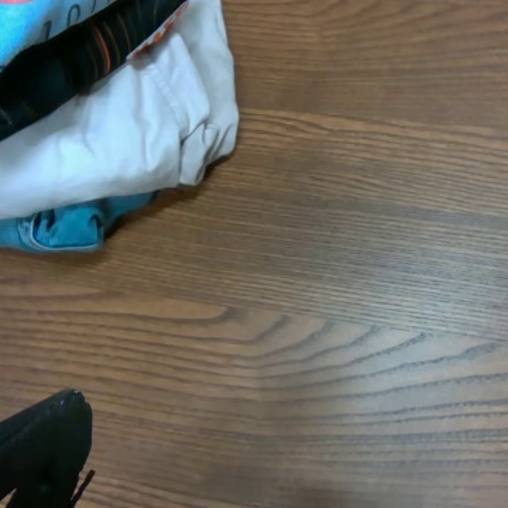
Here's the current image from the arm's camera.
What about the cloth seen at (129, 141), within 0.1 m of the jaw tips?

Nope

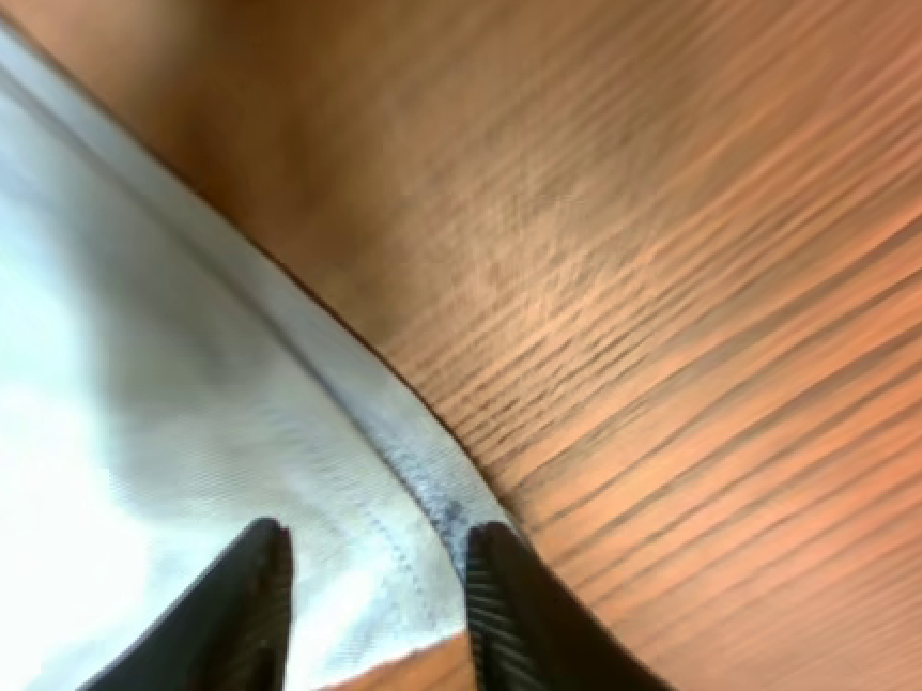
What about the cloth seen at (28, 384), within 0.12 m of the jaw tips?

Yep

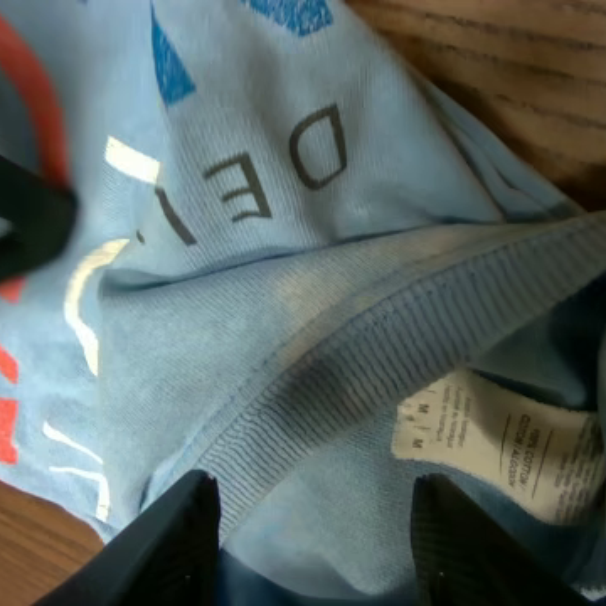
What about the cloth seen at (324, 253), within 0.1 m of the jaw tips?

Yep

